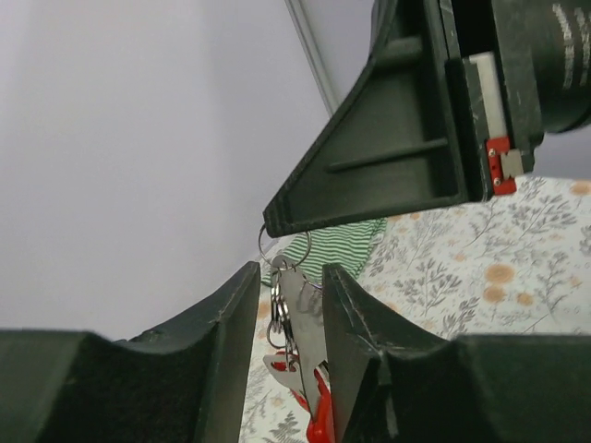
nearest pick (the spot at pixel 391,15, the spot at pixel 131,28) - The spot at pixel 391,15.
nearest pick (the spot at pixel 168,164, the spot at pixel 240,281) - The spot at pixel 240,281.
nearest pick (the spot at pixel 474,83, the spot at pixel 361,276) - The spot at pixel 474,83.
estimated 3D distance, the spot at pixel 168,164 to the spot at pixel 240,281 - 23.7 inches.
